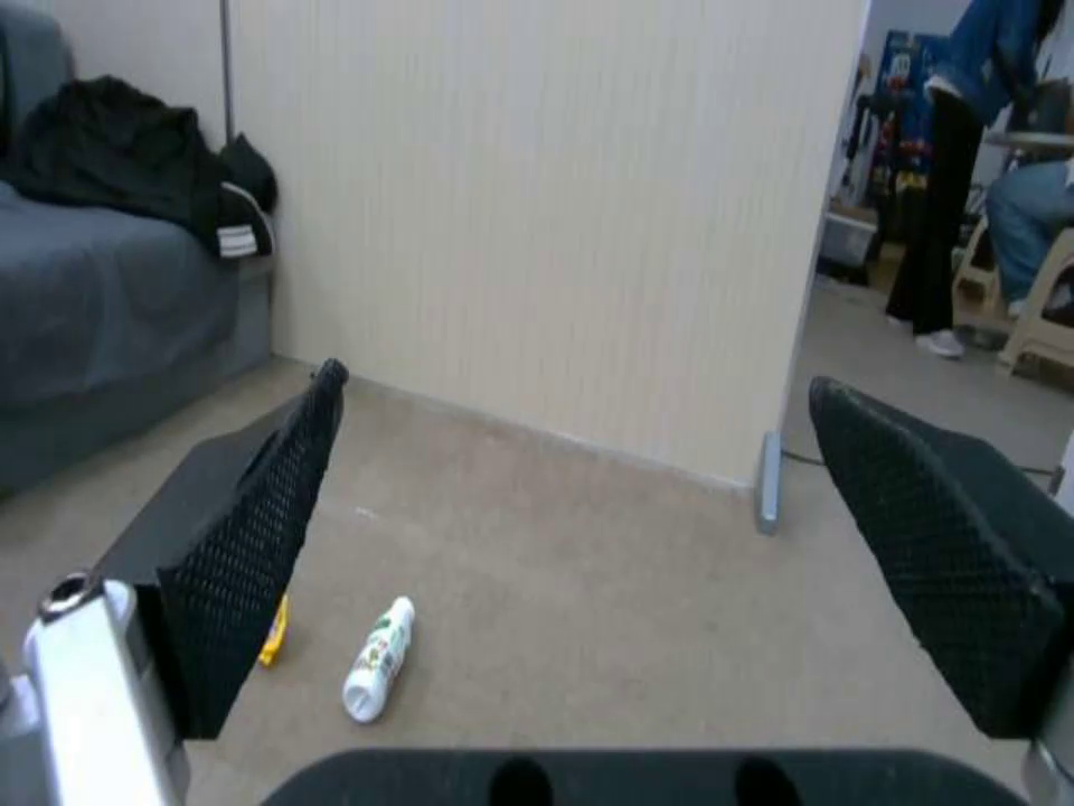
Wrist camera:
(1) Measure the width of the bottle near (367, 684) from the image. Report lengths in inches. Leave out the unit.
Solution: 2
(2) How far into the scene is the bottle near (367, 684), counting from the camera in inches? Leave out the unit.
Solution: 24
